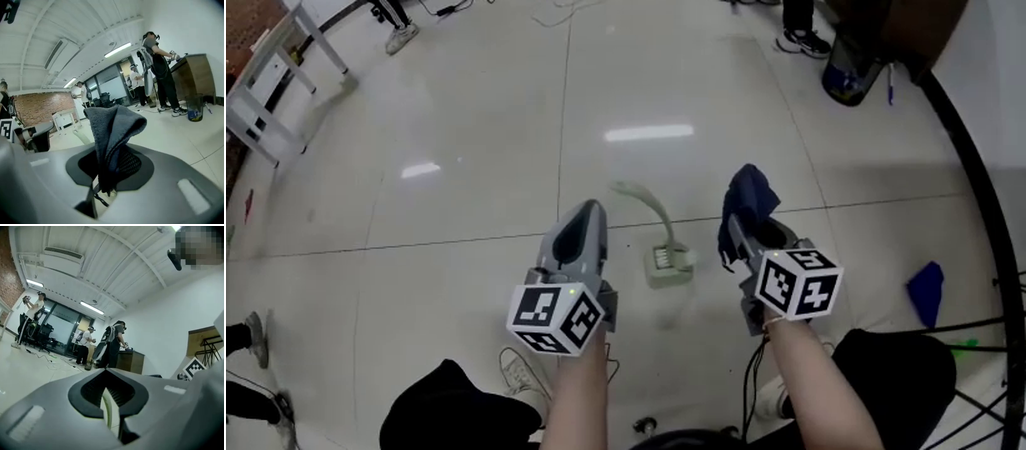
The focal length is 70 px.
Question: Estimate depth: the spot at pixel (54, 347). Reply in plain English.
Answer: In camera coordinates, the spot at pixel (54, 347) has a depth of 2.46 m.

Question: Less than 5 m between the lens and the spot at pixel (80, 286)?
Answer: Yes

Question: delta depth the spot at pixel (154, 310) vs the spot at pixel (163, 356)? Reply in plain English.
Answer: The spot at pixel (154, 310) sits deeper in the scene than the spot at pixel (163, 356), by 0.55 m.

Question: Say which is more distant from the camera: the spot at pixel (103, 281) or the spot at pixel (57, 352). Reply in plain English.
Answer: Looking at the spot at pixel (103, 281) and the spot at pixel (57, 352), the one further back is the spot at pixel (57, 352).

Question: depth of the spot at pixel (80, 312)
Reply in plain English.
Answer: The camera is separated from the spot at pixel (80, 312) by 3.47 m.

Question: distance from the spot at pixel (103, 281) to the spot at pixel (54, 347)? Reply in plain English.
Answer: Straight-line distance, the spot at pixel (103, 281) to the spot at pixel (54, 347): 3.63 m.

